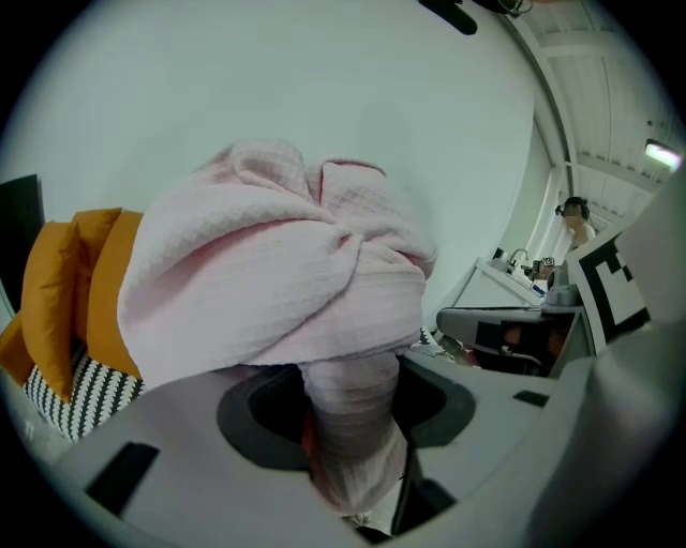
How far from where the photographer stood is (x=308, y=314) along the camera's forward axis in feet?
0.23

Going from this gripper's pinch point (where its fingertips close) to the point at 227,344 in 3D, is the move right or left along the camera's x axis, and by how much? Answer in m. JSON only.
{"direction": "left", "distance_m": 0.061}

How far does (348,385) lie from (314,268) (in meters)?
0.06

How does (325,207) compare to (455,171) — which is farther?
(455,171)

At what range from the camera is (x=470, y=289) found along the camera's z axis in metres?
1.00

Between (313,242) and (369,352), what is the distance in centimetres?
5.7

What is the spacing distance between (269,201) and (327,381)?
9.2cm

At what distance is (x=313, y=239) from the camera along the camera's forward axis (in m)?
0.07

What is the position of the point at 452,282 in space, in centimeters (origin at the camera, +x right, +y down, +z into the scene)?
(71.3, 6.2, 95.5)

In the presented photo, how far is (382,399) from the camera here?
70mm

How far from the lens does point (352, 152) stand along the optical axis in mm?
461

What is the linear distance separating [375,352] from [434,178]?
0.77 metres

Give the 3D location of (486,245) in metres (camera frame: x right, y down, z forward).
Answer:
(0.974, -0.188, 0.903)

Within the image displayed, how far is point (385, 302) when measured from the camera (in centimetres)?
7.6

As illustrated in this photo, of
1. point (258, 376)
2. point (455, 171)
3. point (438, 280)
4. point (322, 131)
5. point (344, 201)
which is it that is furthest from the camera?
point (438, 280)

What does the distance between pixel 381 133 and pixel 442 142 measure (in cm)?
29.5

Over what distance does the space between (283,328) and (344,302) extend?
2.9cm

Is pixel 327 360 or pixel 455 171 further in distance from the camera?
pixel 455 171

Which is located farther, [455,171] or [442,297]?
[442,297]

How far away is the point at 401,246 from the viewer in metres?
0.09

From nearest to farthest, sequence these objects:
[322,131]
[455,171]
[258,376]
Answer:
1. [258,376]
2. [322,131]
3. [455,171]

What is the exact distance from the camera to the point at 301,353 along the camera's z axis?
0.07m

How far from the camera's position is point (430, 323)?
3.654 ft

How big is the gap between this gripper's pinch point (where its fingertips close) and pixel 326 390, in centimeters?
4.6

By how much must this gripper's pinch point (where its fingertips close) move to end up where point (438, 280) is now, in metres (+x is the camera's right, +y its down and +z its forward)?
(0.559, -0.003, 0.789)

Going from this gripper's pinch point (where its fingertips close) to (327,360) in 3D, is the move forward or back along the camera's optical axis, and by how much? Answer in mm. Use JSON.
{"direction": "back", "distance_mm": 42}

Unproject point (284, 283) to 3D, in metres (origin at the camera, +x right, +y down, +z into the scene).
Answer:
(-0.026, 0.005, 0.068)
